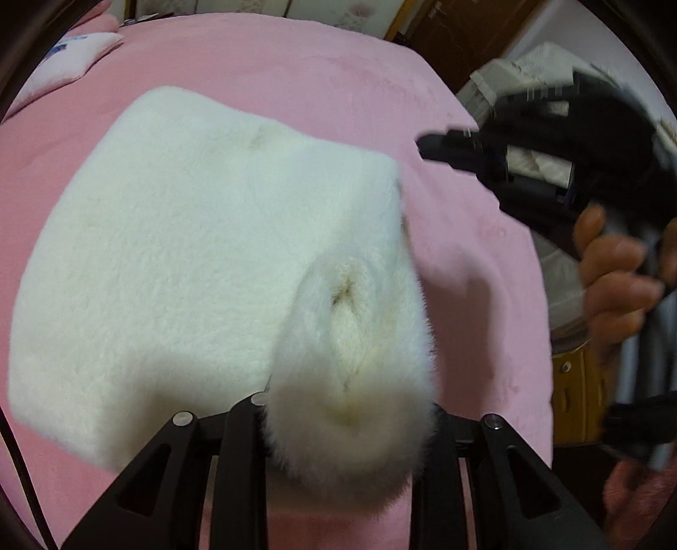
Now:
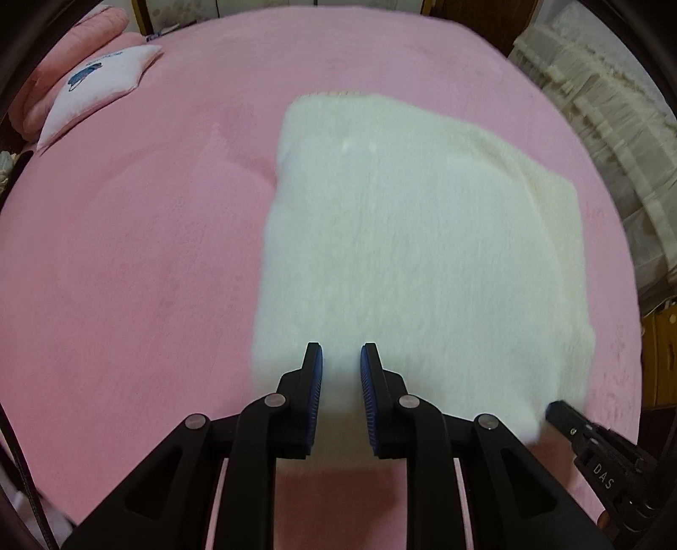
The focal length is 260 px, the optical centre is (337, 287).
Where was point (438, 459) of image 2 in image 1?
on the gripper
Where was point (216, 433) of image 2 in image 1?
on the gripper
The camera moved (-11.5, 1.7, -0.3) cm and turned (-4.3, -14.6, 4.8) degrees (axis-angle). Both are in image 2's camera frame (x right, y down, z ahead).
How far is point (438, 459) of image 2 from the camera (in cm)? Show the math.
Same point in image 1: it moves with the camera, so can't triangulate
Depth: about 5.3 cm
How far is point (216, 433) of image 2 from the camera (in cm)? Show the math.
Same point in image 1: it moves with the camera, so can't triangulate
Depth: about 6.7 cm
